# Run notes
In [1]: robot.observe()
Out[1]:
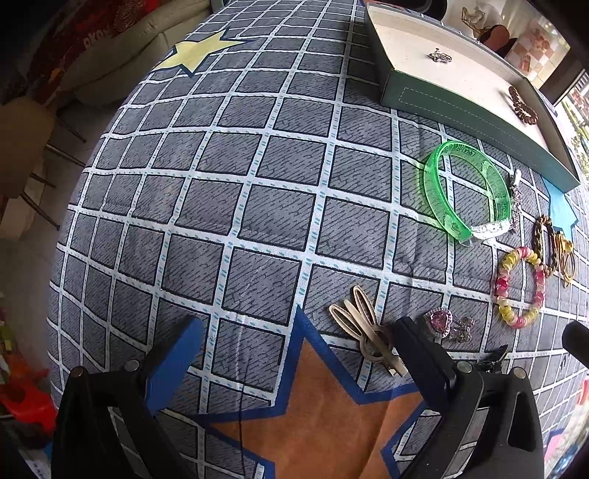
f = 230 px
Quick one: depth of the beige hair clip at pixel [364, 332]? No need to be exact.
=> 94 millimetres.
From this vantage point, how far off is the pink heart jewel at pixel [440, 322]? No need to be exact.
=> 93 millimetres.
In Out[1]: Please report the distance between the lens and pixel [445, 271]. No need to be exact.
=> 99 millimetres.
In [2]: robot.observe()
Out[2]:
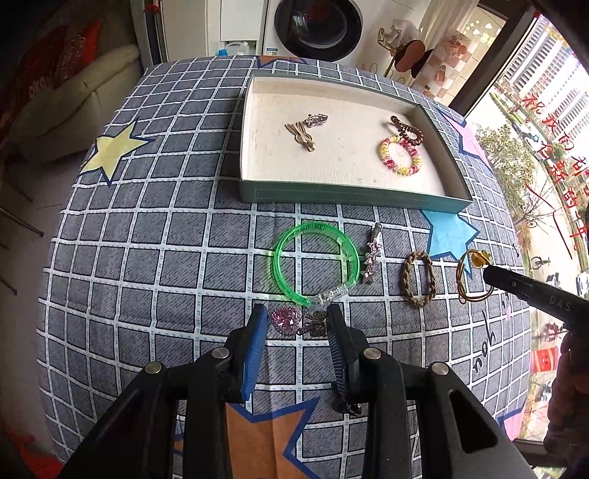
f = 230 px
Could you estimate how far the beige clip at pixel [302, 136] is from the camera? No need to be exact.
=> 250 millimetres.
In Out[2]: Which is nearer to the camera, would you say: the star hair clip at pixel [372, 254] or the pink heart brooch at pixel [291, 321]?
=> The pink heart brooch.
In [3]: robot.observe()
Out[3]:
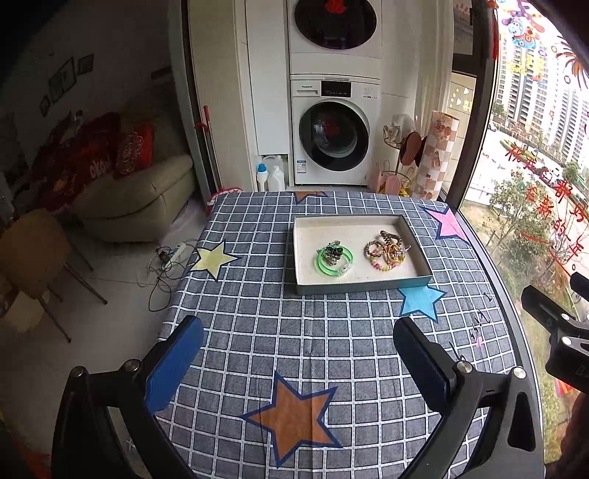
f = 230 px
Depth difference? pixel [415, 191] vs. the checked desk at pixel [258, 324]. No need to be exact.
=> 848 millimetres.
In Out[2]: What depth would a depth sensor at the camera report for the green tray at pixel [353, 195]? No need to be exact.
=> 214 millimetres.
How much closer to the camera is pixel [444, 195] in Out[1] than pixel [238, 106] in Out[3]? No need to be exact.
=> 931 millimetres.
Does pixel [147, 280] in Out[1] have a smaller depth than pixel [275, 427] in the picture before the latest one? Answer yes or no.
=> Yes.
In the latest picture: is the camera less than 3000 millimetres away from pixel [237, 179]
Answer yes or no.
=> Yes.
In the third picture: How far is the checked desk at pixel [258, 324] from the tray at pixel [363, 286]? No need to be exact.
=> 212 millimetres.
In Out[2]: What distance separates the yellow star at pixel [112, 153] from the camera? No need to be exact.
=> 213 millimetres.
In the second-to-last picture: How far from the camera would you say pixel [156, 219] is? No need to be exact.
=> 195 millimetres.
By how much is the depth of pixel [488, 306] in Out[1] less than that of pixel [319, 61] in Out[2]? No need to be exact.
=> 253 millimetres.
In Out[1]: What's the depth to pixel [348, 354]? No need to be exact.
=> 94 millimetres.
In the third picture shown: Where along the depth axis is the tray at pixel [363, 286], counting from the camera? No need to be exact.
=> 426 millimetres.
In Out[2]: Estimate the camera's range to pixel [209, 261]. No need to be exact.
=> 191 millimetres.
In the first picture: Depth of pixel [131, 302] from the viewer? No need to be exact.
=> 101 millimetres.
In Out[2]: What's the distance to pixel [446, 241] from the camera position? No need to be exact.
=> 241 millimetres.
